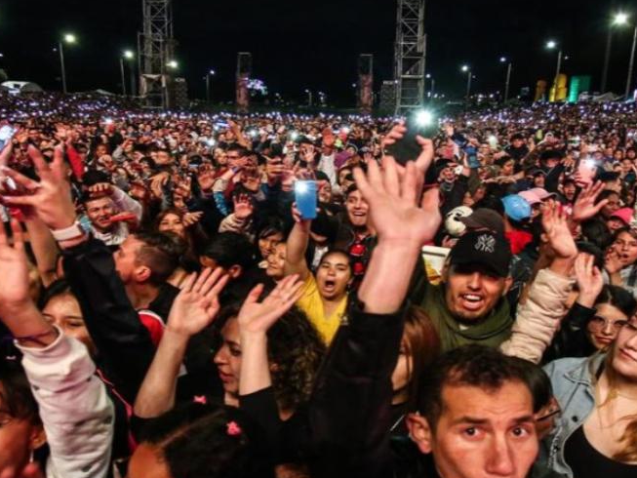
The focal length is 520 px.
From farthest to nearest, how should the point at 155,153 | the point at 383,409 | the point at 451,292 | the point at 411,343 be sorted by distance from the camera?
1. the point at 155,153
2. the point at 451,292
3. the point at 411,343
4. the point at 383,409

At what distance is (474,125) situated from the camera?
34.9 metres

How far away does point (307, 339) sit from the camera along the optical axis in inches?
94.5

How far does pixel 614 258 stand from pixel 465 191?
9.02 ft

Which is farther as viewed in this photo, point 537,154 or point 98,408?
point 537,154

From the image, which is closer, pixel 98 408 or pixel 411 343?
pixel 98 408

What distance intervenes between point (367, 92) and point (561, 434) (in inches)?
2306

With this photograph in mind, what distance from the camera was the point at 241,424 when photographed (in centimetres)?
161

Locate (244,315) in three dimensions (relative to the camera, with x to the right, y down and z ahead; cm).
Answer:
(-28, 29, 198)

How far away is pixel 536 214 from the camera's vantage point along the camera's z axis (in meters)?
5.35

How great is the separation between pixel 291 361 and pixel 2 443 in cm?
105

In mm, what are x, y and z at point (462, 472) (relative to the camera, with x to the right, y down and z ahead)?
(396, 639, 1451)

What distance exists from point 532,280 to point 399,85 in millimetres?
27840

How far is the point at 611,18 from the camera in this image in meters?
23.2

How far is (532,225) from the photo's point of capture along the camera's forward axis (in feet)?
16.8

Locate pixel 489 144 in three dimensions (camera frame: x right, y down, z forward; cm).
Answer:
(509, -281, 1553)

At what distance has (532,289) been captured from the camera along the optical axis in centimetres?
251

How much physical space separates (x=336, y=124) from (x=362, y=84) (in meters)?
26.2

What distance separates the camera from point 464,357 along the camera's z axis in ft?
5.56

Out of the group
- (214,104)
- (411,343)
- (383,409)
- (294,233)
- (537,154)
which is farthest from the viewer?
(214,104)

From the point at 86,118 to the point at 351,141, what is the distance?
21.0 metres

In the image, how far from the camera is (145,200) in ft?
19.8

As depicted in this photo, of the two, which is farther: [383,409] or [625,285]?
[625,285]
